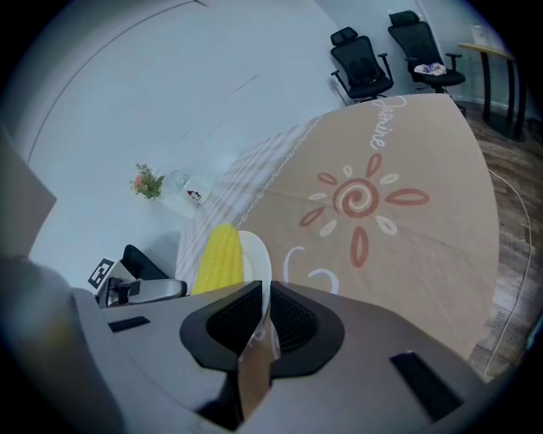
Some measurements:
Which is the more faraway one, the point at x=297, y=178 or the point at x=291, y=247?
point at x=297, y=178
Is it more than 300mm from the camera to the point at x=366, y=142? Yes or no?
no
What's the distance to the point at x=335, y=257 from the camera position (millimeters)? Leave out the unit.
86
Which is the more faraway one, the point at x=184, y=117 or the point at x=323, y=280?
point at x=184, y=117
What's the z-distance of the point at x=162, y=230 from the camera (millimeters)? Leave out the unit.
615
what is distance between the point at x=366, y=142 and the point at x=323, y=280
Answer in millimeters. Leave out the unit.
158
